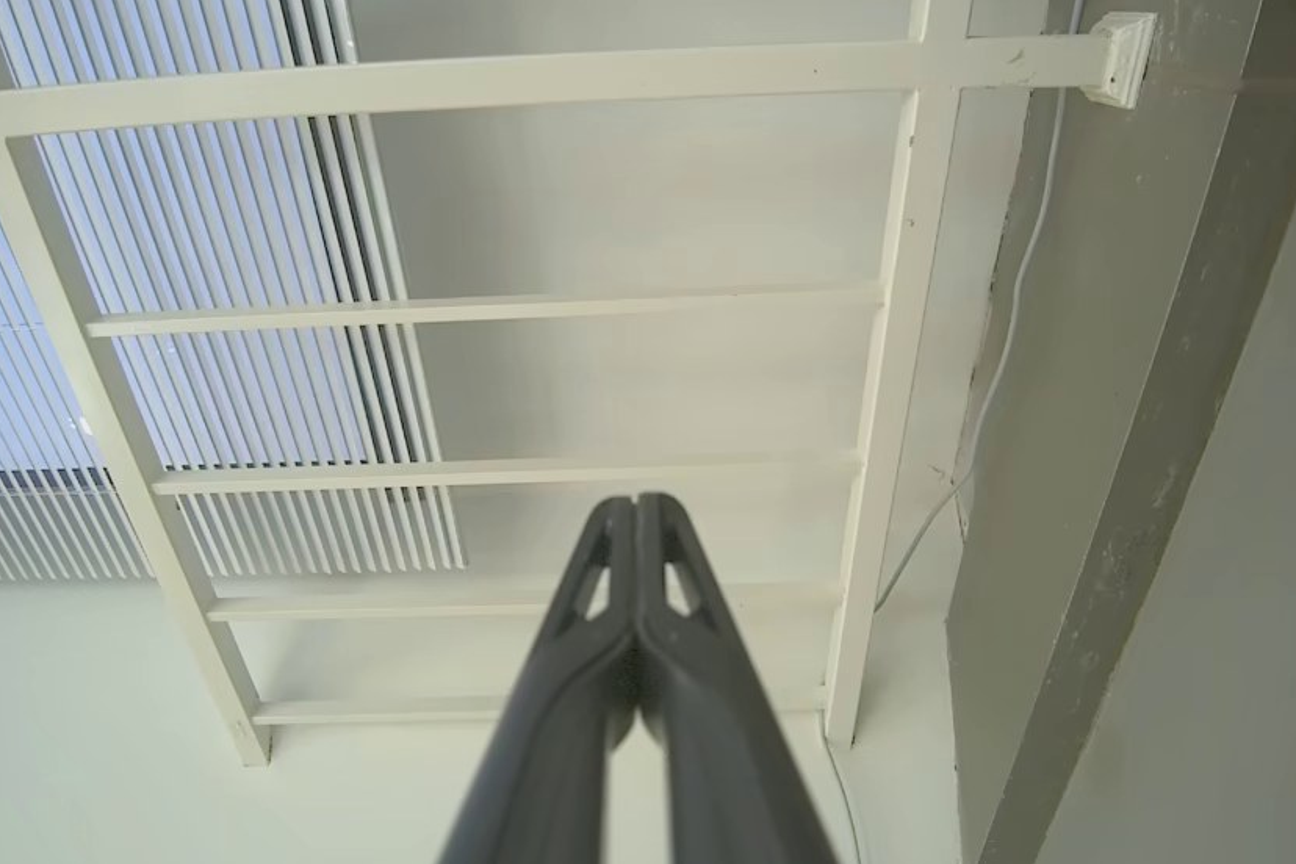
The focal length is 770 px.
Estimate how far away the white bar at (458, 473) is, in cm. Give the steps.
Physical span ≈ 84.0 cm
Edge pixels: (154, 482), (855, 463)
Apparent span = √((855 − 154)² + (482 − 463)²) = 701 px
Distance from the camera = focal length × physical span / apparent span = 770 × 84.0 / 701 = 92.3 cm
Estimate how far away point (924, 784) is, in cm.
106.5
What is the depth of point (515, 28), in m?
0.863
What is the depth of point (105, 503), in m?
1.229
